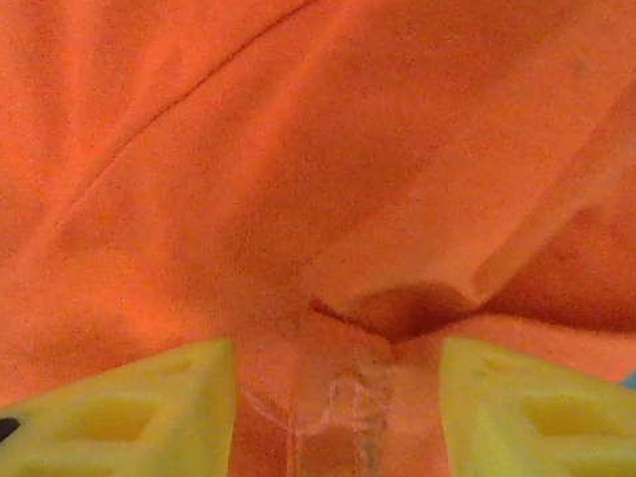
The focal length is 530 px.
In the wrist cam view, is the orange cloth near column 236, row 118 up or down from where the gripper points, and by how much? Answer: Up 3.7cm.
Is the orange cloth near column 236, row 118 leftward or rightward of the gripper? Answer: Left.
